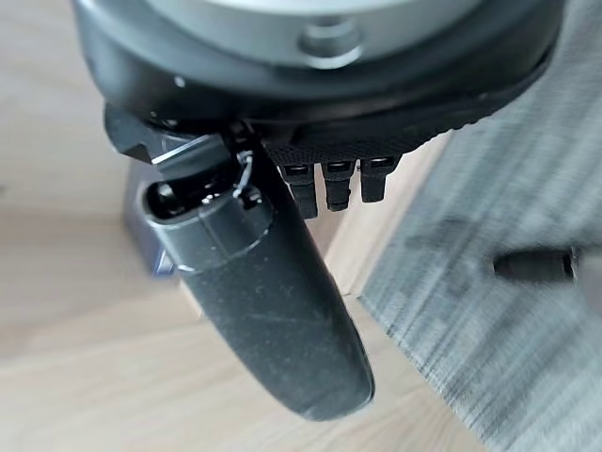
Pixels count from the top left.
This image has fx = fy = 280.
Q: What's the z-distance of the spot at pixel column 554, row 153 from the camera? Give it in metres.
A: 0.488
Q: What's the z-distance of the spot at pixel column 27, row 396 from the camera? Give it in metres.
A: 0.269
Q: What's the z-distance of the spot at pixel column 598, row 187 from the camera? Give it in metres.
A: 0.450
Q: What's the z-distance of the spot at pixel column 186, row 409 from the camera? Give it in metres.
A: 0.326
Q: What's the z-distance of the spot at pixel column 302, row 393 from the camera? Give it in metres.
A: 0.075
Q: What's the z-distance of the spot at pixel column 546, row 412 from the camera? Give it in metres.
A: 0.494
